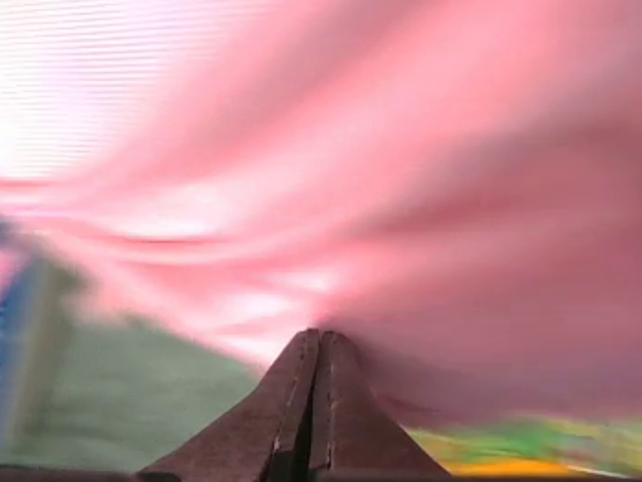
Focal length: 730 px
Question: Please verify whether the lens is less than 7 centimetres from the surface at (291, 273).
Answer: no

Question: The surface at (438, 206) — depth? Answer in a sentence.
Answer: I'd estimate 15.6 centimetres.

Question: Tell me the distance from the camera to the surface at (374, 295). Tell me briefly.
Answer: Roughly 15.8 centimetres.

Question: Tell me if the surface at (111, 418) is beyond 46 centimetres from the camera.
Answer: no

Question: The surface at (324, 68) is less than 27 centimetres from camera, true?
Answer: yes

